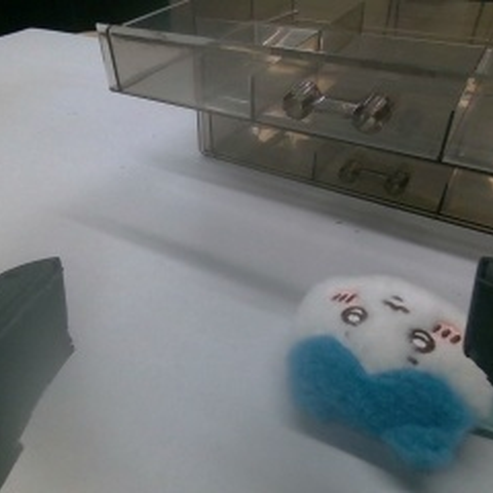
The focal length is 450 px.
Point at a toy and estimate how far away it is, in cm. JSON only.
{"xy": [387, 360], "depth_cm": 13.3}
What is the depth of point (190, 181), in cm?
27.5
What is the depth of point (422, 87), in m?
0.139
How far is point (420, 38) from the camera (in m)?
0.288
